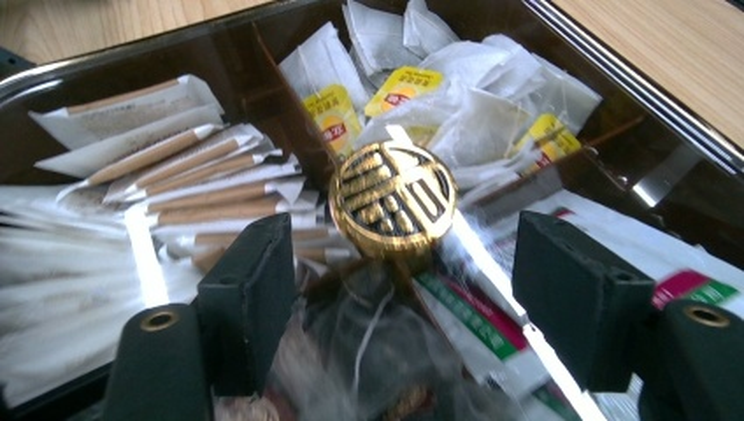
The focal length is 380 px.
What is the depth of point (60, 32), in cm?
25.6
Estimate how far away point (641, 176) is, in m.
0.168
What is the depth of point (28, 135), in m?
0.150
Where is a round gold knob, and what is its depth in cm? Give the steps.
Position in the image: (392, 200)
Edge pixels: (345, 164), (442, 236)
Apparent span = √((442 - 345)² + (236 - 164)²) = 121 px
Real span ≈ 3.2 cm
Depth = focal length × real span / apparent span = 380 × 3.2 / 121 = 10.0 cm
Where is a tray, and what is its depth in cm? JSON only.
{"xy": [613, 79], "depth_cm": 16.3}
